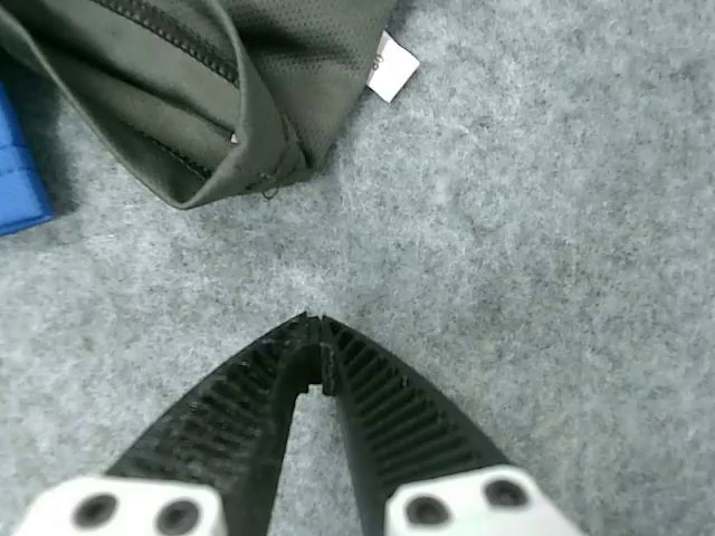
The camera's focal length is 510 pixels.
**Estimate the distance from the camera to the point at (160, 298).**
The point at (160, 298) is at a depth of 5 inches.

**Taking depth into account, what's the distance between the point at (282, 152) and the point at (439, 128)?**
The direct distance between the point at (282, 152) and the point at (439, 128) works out to 2 inches.

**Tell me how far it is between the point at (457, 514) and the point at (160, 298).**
In the real scene, the point at (457, 514) and the point at (160, 298) are separated by 4 inches, point to point.

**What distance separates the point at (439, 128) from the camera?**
In camera coordinates, the point at (439, 128) has a depth of 5 inches.

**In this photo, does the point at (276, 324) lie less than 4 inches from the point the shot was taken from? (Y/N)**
N

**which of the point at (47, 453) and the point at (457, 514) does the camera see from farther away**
Between the point at (47, 453) and the point at (457, 514), the greater distance from the camera belongs to the point at (47, 453).

